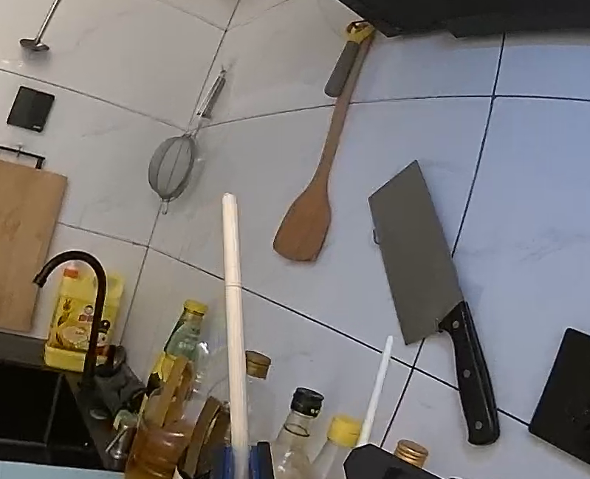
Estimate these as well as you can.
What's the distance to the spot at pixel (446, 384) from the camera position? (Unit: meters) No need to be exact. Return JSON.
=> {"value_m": 0.40}
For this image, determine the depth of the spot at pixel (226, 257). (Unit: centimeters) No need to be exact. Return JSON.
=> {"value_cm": 14}
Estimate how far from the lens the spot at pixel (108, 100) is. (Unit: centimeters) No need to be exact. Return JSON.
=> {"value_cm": 97}
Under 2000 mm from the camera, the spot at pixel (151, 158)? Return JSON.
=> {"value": true}
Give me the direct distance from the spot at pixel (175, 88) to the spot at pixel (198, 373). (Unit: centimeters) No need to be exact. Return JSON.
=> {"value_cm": 75}
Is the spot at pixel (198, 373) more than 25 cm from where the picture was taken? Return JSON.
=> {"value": true}
